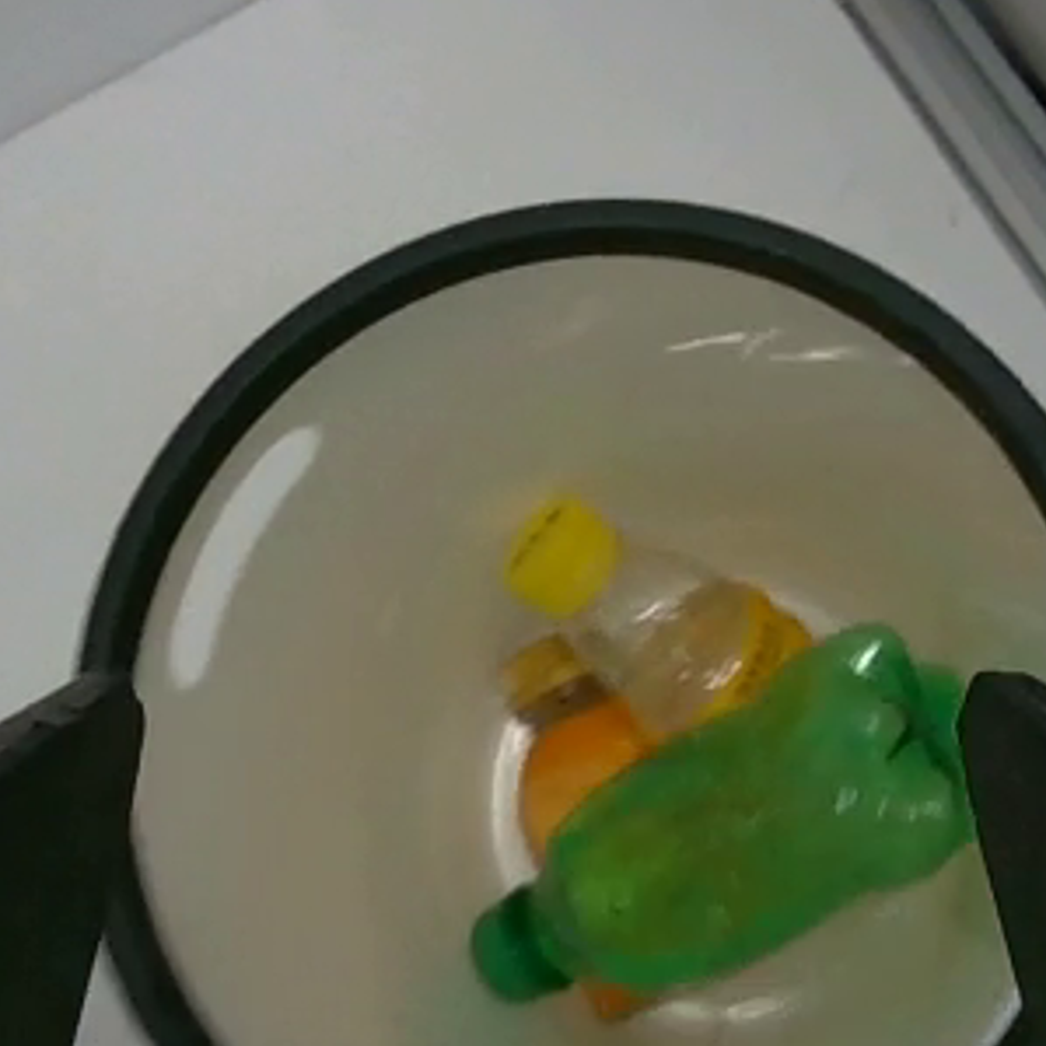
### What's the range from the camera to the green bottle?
0.309 m

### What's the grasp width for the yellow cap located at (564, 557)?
0.024 m

